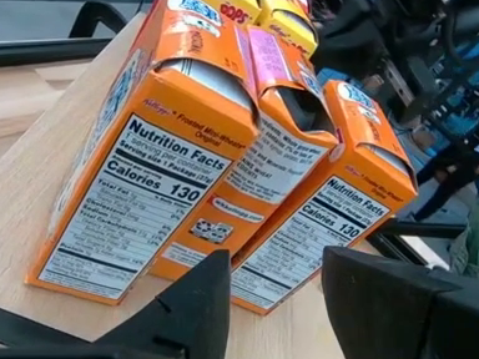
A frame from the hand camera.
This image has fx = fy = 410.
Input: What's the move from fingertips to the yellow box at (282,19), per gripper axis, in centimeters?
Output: 1.4 centimeters right, then 7.2 centimeters up, then 14.1 centimeters forward.
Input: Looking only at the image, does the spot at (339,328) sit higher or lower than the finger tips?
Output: Lower.
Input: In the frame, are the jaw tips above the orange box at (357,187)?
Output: No.
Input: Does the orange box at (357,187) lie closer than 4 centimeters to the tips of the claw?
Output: No.
